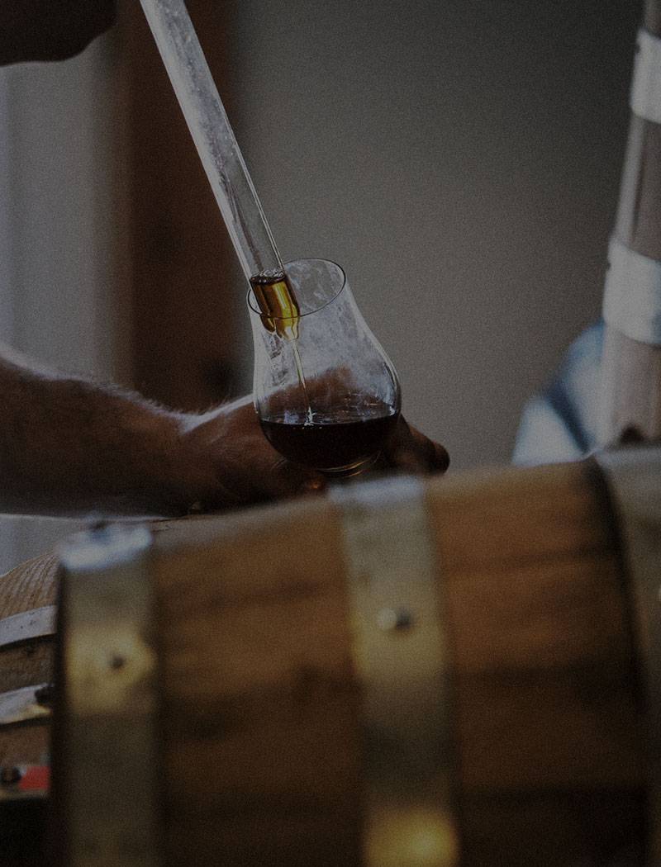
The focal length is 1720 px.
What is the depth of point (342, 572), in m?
0.605
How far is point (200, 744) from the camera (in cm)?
59.7
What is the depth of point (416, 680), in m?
0.590
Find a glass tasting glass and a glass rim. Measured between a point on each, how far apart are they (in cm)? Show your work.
Glass tasting glass: at (319, 370), depth ≈ 76.7 cm
Glass rim: at (308, 312), depth ≈ 78.7 cm
Difference across the image ≈ 2.8 cm
Depth difference = 78.7 − 76.7 = 2.0 cm
Distance = √(difference across the image² + depth difference²) = √(2.8² + 2.0²) = 3.4 cm
